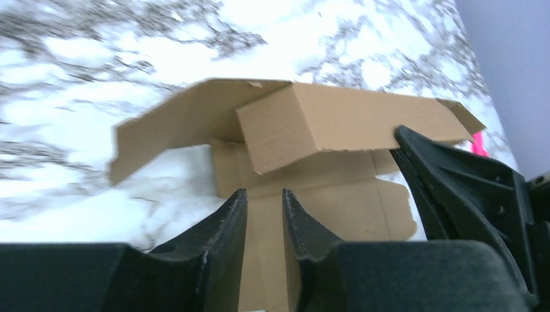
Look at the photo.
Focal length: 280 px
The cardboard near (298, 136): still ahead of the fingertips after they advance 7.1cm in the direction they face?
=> no
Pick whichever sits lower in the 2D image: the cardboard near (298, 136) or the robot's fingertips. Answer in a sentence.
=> In the 2D image, the robot's fingertips appear lower than the cardboard near (298, 136).
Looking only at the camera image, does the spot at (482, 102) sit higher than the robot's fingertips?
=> Yes.
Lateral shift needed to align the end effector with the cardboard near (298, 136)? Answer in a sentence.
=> Relative to the jaws, the side-to-side position of the cardboard near (298, 136) is 2.0cm to the right.
